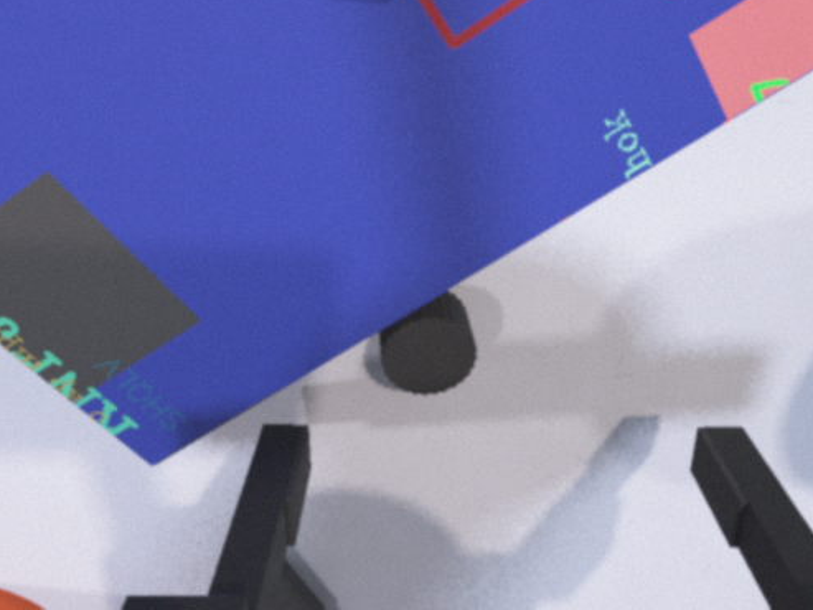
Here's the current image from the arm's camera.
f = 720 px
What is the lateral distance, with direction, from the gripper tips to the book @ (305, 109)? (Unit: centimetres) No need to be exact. left: 4
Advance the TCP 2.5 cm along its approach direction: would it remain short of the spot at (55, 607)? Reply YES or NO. NO
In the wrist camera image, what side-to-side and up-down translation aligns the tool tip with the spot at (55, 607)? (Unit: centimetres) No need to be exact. left: 12, down: 7
